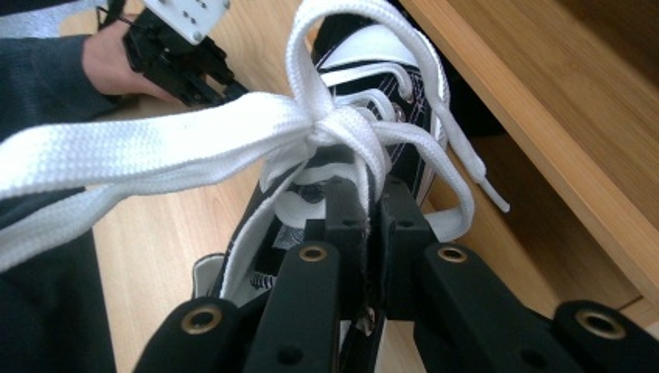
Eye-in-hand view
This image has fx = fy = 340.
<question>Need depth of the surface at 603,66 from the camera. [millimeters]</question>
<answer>196mm</answer>
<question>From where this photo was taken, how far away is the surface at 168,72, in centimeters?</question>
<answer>31.0cm</answer>
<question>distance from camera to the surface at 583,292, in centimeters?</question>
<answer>31.4cm</answer>
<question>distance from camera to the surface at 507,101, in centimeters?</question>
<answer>17.8cm</answer>
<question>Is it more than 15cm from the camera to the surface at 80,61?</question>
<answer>yes</answer>
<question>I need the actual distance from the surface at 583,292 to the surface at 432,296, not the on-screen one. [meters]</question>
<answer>0.340m</answer>
